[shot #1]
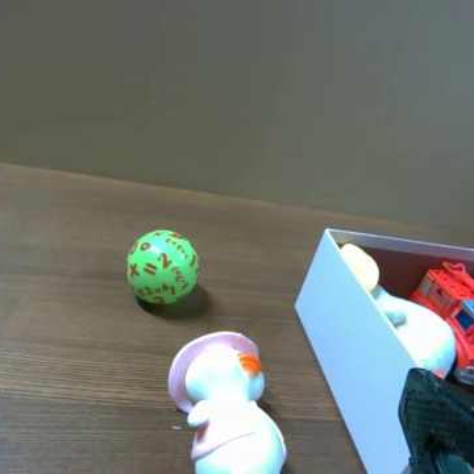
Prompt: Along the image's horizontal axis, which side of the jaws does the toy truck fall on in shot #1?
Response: right

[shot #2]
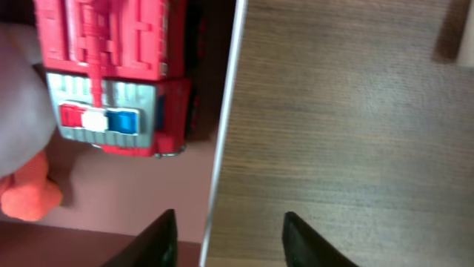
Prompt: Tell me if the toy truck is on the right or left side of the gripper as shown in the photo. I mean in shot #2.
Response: left

